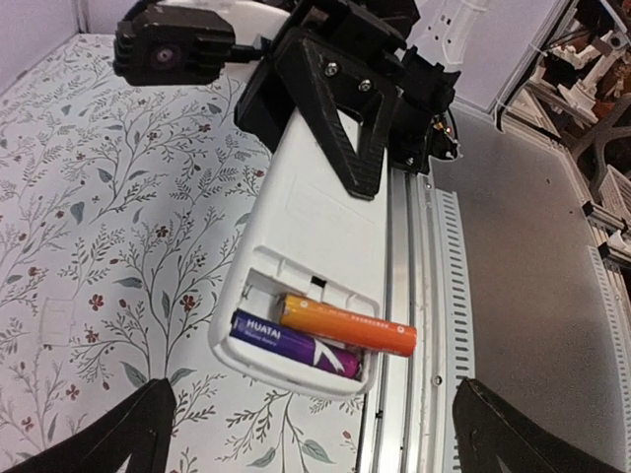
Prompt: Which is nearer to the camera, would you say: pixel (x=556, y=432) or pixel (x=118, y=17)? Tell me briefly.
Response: Going with pixel (x=556, y=432).

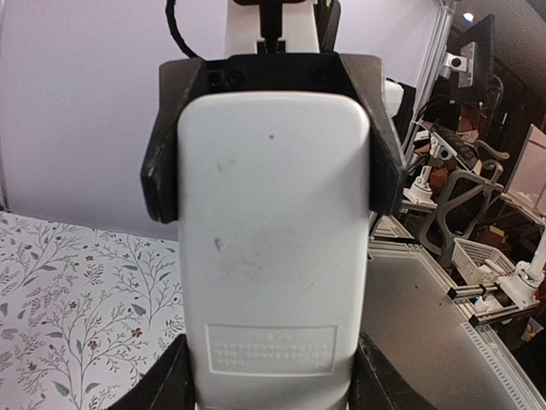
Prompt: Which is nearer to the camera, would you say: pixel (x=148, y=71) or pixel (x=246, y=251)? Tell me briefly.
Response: Going with pixel (x=246, y=251).

